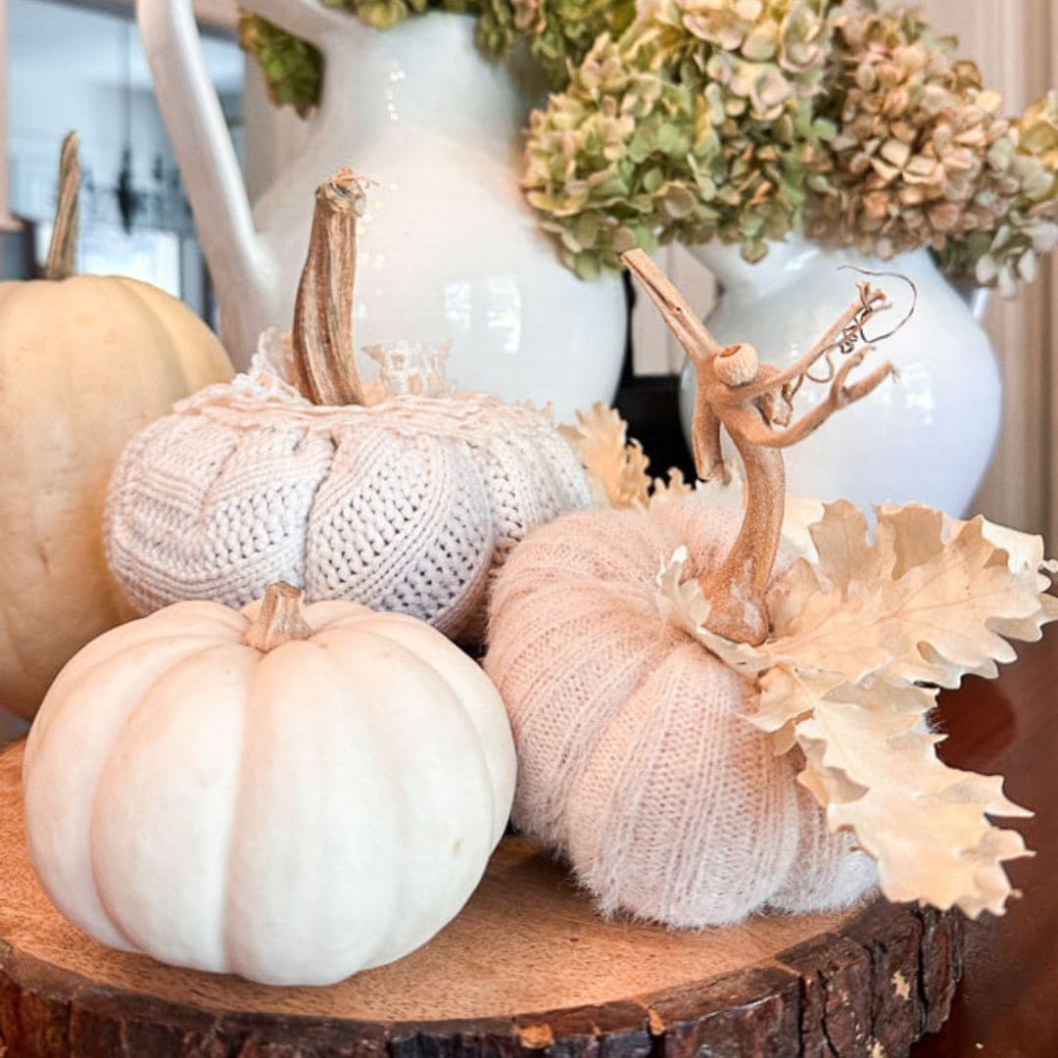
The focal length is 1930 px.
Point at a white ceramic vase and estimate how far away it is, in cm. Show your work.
Pixel: (899, 413)
Opposite edges: (699, 246), (982, 474)
Size in the image = √((982 − 699)² + (474 − 246)²) = 363 px
Actual size ≈ 12.5 cm
Depth = focal length × actual size ÷ size in the image = 1930 × 12.5 ÷ 363 = 66.5 cm
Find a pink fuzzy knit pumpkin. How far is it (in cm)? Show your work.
Pixel: (649, 733)
Opposite edges: (539, 530), (748, 914)
Size in the image = √((748 − 539)² + (914 − 530)²) = 437 px
Actual size ≈ 8.9 cm
Depth = focal length × actual size ÷ size in the image = 1930 × 8.9 ÷ 437 = 39.3 cm
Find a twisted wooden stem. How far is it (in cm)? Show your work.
Pixel: (752, 444)
Opposite edges: (642, 253), (752, 644)
Size in the image = √((752 − 642)² + (644 − 253)²) = 406 px
Actual size ≈ 8.3 cm
Depth = focal length × actual size ÷ size in the image = 1930 × 8.3 ÷ 406 = 39.5 cm
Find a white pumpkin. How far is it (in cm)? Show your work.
Pixel: (268, 789)
Opposite edges: (27, 801), (510, 776)
Size in the image = √((510 − 27)² + (801 − 776)²) = 484 px
Actual size ≈ 9.3 cm
Depth = focal length × actual size ÷ size in the image = 1930 × 9.3 ÷ 484 = 37.1 cm
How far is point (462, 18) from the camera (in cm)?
62.7
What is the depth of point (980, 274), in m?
0.693
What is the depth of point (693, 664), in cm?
39.3
